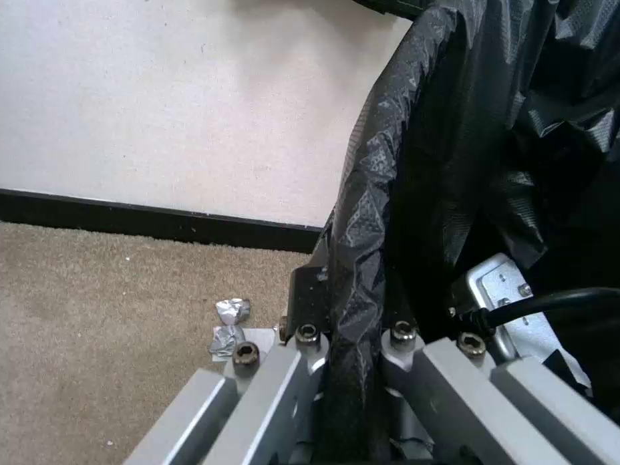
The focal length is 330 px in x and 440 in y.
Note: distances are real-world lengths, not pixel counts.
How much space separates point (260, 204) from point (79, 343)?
0.34m

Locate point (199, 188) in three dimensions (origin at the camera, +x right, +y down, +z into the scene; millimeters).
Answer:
(-210, -63, 620)

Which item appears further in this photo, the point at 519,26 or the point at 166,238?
the point at 166,238

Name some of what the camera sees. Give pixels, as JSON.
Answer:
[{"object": "crinkled black film", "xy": [393, 190]}]

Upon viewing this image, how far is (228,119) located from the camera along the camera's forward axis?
564mm

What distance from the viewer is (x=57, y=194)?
1.892 feet

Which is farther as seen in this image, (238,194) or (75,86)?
(238,194)

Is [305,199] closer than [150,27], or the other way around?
[150,27]

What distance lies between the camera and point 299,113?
0.57m

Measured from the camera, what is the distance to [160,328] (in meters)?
0.54

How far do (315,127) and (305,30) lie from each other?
12.8 cm

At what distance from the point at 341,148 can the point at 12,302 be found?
573 mm

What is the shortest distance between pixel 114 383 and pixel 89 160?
0.29 meters

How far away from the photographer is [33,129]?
521mm

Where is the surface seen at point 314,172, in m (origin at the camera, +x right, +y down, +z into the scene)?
(0.009, -0.089, 0.637)

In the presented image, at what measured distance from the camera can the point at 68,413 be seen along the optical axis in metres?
0.43

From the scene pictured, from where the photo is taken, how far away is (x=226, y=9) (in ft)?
1.58

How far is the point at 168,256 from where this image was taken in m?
0.63
